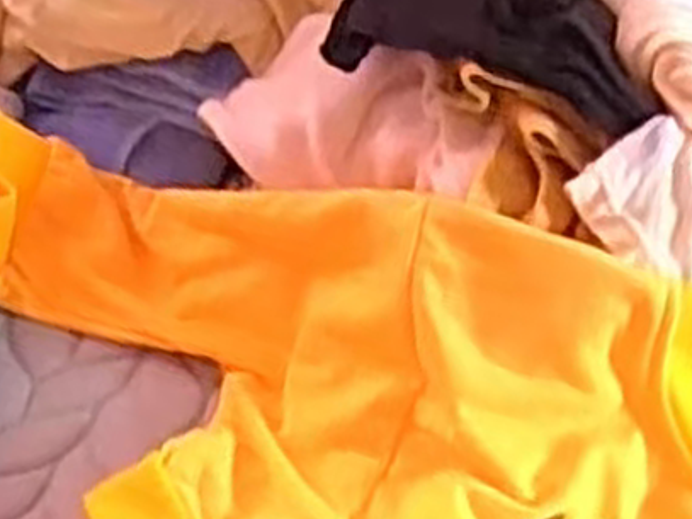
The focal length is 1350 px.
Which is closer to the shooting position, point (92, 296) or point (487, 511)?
point (487, 511)

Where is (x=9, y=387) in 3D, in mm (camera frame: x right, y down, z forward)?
(-139, 53, 549)

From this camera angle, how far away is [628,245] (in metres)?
0.502

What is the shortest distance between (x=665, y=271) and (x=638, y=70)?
0.256 feet

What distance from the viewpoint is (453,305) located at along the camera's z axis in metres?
0.501

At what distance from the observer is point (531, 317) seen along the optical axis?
0.500m

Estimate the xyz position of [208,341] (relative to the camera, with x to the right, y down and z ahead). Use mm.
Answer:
(-59, 35, 572)

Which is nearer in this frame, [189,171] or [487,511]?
[487,511]

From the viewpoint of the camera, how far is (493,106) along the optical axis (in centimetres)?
53.4

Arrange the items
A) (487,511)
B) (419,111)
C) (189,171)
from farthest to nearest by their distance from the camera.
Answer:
(189,171) > (419,111) > (487,511)

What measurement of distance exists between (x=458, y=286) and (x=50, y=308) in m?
0.185

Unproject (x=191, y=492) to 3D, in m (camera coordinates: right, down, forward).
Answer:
(-0.057, 0.085, 0.491)

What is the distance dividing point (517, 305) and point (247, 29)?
0.598 ft

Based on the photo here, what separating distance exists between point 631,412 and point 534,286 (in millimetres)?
63

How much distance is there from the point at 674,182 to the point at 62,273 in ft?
0.852

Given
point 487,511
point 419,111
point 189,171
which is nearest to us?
point 487,511

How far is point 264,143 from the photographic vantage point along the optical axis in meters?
0.564

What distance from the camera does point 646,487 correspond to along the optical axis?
52.2 cm

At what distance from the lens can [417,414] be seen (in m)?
0.521

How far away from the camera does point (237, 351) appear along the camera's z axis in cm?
56.9

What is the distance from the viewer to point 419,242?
0.502 metres

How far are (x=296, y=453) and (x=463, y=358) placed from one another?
0.076 meters
